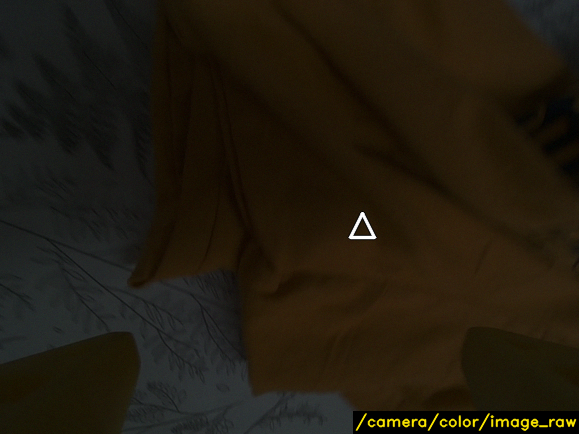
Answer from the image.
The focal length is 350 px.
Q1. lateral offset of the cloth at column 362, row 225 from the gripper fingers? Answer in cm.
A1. 2.8 centimeters to the right

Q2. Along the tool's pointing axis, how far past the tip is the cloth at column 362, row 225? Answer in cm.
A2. 6.4 centimeters

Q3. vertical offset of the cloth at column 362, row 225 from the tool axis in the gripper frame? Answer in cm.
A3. 0.3 centimeters up

